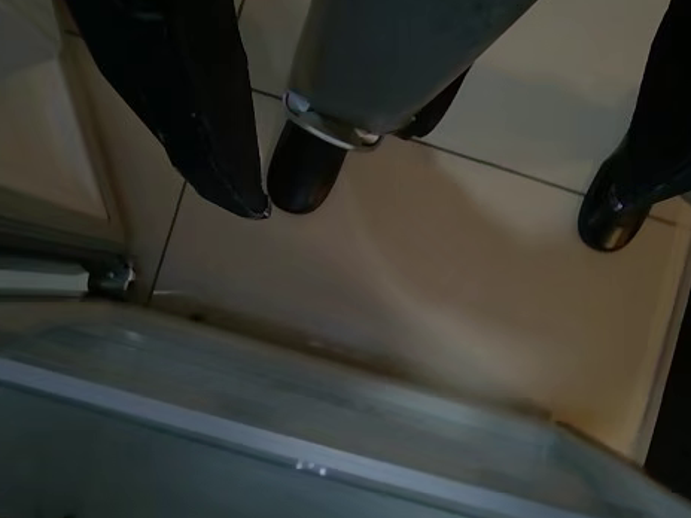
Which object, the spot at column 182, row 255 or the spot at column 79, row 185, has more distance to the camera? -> the spot at column 182, row 255
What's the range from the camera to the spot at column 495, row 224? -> about 63.2 cm
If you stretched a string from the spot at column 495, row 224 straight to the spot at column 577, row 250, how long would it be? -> about 9.6 cm
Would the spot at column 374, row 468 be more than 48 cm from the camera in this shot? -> no
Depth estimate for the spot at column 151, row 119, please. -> about 8.3 cm
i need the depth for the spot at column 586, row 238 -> about 62.6 cm
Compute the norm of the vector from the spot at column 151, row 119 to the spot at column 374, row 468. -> about 28.9 cm
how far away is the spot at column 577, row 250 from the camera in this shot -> about 63.1 cm
